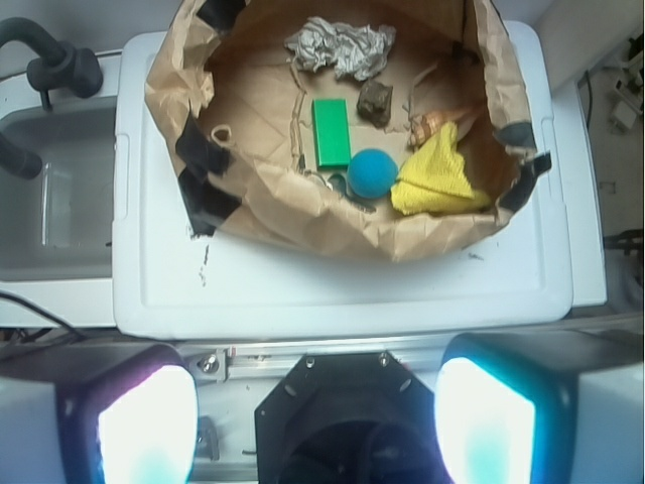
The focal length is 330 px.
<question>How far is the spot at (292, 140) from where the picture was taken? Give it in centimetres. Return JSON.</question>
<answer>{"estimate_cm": 29.9}</answer>
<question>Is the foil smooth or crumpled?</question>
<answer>The foil is crumpled.</answer>
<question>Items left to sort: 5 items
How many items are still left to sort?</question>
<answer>5 items</answer>
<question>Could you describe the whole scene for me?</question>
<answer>An open brown paper bag with black tape on its rim sits on a white plastic surface, with a mix of small colourful objects inside. A grey sink with a dark faucet is on the left. Parts of a gripper with brightly glowing ends show along the bottom edge.</answer>
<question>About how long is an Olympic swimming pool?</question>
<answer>50 metres</answer>
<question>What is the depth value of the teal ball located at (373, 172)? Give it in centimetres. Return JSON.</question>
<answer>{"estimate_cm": 26.9}</answer>
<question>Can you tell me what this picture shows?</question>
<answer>It shows a robot gripper's view of an open brown paper bag holding a blue ball, a green block, a yellow cloth, crumpled foil and a few other small items.</answer>
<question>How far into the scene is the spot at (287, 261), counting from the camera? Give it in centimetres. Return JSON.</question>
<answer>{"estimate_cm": 28.7}</answer>
